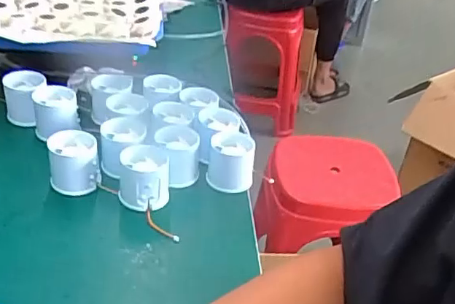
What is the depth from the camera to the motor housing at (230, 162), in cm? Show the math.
Edge pixels: (230, 130), (230, 194)
True span across the view ≈ 7.6 cm
Span in the image = 194 − 130 = 64 px
Focal length ≈ 530 px
Depth = focal length × true span / span in the image = 530 × 7.6 / 64 = 62.9 cm
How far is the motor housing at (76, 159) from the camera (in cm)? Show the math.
Edge pixels: (73, 129), (73, 196)
True span across the view ≈ 7.6 cm
Span in the image = 196 − 129 = 67 px
Depth = focal length × true span / span in the image = 530 × 7.6 / 67 = 60.1 cm
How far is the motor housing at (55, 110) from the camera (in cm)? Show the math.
Edge pixels: (44, 85), (44, 142)
True span across the view ≈ 7.3 cm
Span in the image = 142 − 85 = 57 px
Depth = focal length × true span / span in the image = 530 × 7.3 / 57 = 67.9 cm
